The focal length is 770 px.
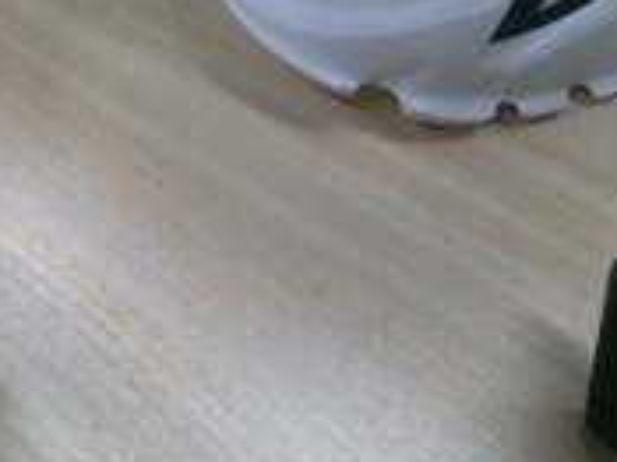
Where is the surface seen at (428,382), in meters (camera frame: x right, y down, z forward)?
(0.016, 0.020, 0.105)

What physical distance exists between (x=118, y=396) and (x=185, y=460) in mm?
12

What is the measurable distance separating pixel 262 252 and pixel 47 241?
0.032m

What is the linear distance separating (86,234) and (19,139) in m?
0.021

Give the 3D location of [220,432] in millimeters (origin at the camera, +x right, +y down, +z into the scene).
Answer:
(-12, 26, 98)

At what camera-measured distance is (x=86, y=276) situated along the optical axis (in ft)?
0.350

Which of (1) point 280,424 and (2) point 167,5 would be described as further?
(2) point 167,5

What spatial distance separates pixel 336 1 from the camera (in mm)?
108

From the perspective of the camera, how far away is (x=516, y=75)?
0.387 feet

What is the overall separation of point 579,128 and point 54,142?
0.272ft

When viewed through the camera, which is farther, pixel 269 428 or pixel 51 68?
pixel 51 68

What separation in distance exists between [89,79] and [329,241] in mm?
48

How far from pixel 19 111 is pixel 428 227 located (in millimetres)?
67

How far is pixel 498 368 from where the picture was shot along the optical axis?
107 mm

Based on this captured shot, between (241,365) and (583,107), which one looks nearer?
(241,365)

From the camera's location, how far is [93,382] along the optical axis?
10.0cm

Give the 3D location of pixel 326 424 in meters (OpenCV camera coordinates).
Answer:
(0.002, 0.025, 0.100)

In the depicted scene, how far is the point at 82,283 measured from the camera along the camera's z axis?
0.106 m

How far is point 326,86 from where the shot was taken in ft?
0.385

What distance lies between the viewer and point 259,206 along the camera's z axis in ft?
0.378

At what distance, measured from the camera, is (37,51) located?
126mm
